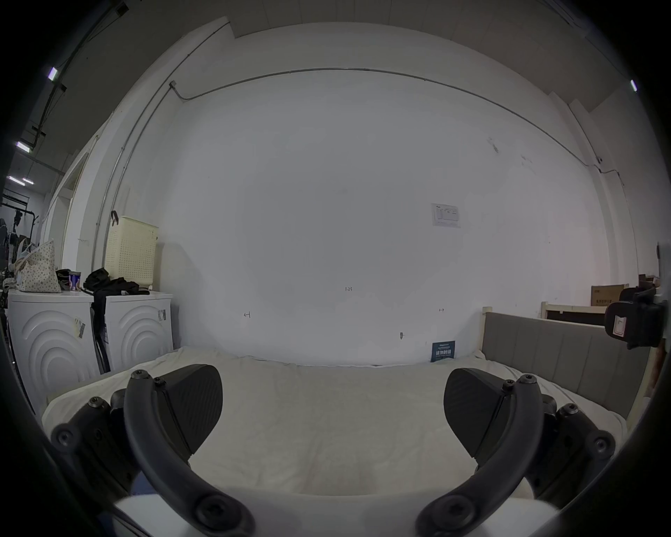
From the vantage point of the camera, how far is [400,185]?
1233mm

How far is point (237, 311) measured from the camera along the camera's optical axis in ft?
3.910

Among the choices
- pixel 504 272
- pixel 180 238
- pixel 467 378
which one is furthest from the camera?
pixel 180 238

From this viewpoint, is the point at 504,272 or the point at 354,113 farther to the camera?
the point at 354,113

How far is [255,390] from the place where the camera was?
0.701 m

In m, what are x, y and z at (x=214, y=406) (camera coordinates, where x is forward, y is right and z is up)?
(0.068, -0.058, -0.065)

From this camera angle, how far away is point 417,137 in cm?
126.4

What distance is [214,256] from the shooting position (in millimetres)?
1233

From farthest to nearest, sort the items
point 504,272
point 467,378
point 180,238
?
point 180,238
point 504,272
point 467,378

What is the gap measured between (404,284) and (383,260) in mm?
197

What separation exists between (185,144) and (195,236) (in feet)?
3.575

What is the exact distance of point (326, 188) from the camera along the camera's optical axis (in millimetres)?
1244

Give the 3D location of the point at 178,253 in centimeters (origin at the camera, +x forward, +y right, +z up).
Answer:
(125.1, -124.9, 12.3)

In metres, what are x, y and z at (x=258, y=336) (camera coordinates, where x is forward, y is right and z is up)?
(1.171, -0.495, -0.432)

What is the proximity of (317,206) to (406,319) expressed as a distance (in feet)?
2.988

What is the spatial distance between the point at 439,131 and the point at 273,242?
162.2 cm

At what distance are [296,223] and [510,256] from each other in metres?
1.630

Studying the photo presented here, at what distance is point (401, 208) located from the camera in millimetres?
1220

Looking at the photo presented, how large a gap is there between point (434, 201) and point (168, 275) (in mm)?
2100

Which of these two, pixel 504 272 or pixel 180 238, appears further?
pixel 180 238

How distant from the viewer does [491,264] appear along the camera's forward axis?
116.8 cm

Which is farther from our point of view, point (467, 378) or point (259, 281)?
point (259, 281)

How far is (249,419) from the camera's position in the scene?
0.500 metres
